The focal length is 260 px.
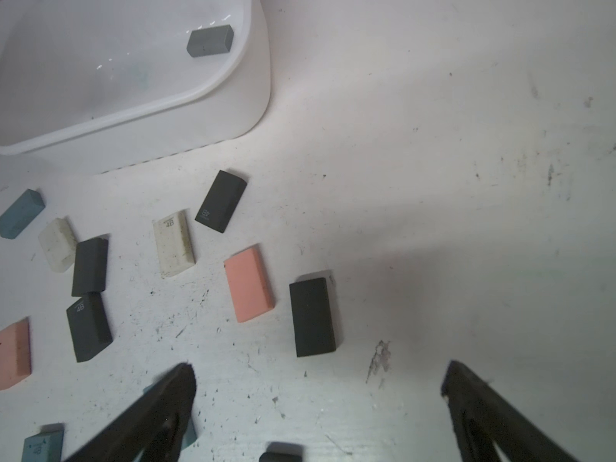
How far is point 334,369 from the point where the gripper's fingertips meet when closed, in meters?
0.081

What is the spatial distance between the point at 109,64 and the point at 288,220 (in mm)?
288

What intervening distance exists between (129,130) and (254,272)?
138mm

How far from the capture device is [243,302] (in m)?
0.187

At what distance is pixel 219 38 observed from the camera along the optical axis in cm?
26.3

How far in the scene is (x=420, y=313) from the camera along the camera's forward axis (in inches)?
6.40

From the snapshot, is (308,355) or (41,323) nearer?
(308,355)

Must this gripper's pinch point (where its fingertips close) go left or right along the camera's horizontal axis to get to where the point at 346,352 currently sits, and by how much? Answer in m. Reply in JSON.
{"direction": "right", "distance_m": 0.021}

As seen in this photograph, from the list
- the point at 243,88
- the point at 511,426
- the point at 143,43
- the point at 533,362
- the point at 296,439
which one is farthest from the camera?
the point at 143,43

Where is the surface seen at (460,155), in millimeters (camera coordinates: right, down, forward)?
(109, -50, 180)

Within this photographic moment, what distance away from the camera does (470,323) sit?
0.154 meters

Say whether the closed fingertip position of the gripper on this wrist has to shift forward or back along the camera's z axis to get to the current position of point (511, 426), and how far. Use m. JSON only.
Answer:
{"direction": "back", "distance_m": 0.031}

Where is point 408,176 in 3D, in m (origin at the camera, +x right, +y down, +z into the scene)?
(0.074, -0.037, 0.186)

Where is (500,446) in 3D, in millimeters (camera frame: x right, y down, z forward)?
(50, 53, 66)

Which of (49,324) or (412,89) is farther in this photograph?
(49,324)

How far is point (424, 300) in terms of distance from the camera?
164 mm

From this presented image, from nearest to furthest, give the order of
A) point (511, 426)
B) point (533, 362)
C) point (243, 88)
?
point (511, 426) → point (533, 362) → point (243, 88)

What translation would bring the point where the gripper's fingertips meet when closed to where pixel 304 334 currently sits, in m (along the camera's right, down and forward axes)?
(-0.006, 0.013, 0.074)

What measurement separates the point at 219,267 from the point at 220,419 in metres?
0.098

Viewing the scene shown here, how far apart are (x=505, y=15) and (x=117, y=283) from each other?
0.381m

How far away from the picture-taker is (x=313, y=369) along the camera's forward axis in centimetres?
17.2

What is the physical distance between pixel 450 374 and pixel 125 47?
403mm

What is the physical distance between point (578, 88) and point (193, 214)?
0.989 ft

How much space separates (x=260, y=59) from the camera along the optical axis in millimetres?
198

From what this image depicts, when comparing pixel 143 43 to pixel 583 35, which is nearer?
pixel 583 35

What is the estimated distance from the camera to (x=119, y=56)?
0.300 m

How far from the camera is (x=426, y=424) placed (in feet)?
0.485
